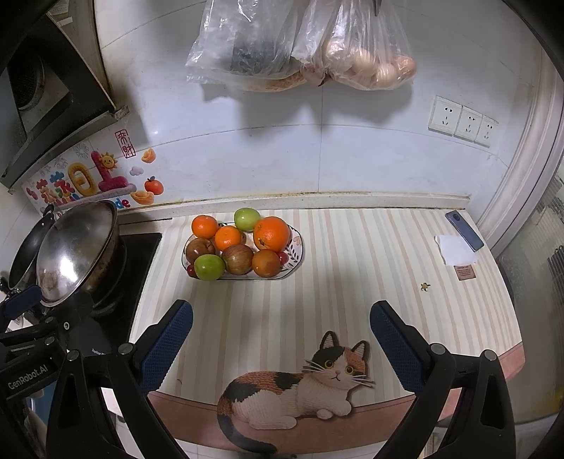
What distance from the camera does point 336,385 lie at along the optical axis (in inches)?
12.05

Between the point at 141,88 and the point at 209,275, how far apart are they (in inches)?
16.87

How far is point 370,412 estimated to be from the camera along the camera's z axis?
263mm

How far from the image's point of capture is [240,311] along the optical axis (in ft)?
1.346

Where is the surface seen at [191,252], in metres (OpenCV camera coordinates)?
(-0.189, 0.028, 0.435)

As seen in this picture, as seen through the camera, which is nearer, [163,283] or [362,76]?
[362,76]

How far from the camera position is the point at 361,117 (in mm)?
385

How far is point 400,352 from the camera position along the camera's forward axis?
0.074m

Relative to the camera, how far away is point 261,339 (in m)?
0.373

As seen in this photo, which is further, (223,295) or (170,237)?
(170,237)

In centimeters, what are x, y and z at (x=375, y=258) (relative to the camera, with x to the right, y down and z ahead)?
(21.9, 4.3, 46.6)

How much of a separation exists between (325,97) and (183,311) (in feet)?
1.413

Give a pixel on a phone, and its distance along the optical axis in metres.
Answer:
(464,230), 0.488 metres

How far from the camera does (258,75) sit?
0.812 feet

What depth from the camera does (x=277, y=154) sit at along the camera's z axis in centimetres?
46.6

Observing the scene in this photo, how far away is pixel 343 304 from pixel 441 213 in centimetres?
45.9

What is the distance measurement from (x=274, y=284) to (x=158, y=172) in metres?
0.410

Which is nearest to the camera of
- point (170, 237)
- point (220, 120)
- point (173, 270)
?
point (220, 120)
